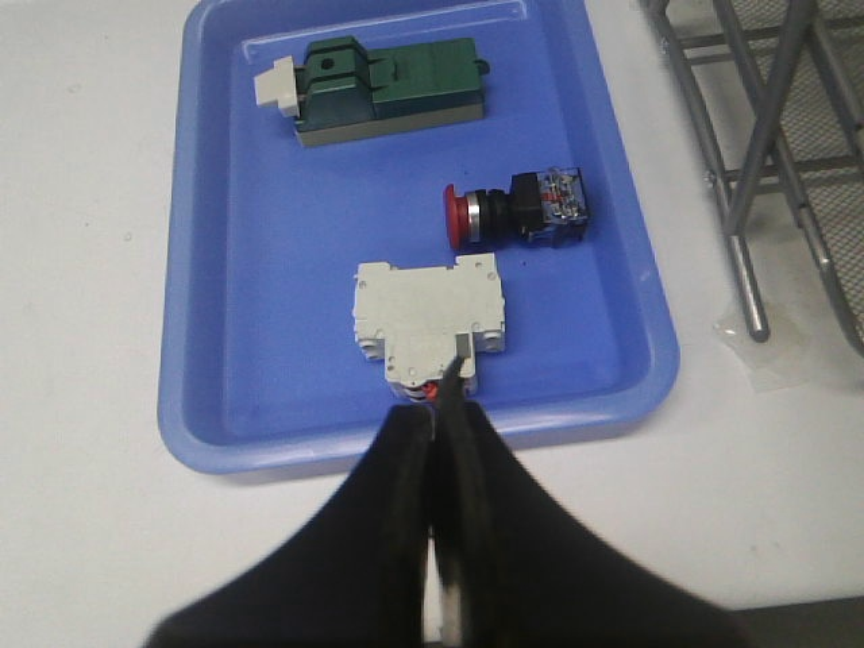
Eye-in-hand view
Query: longest dimension the green component
Result: About 4.6 inches, I think.
Query: Checking: how far is the green component @ column 412, row 87 from the blue tray @ column 267, row 384?
Result: My estimate is 7.7 inches.
Query: In the real world, how wide is the green component?
Result: 2.0 inches, roughly.
Query: How far into the scene is the green component, counting from the camera?
Result: I'd estimate 15.9 inches.
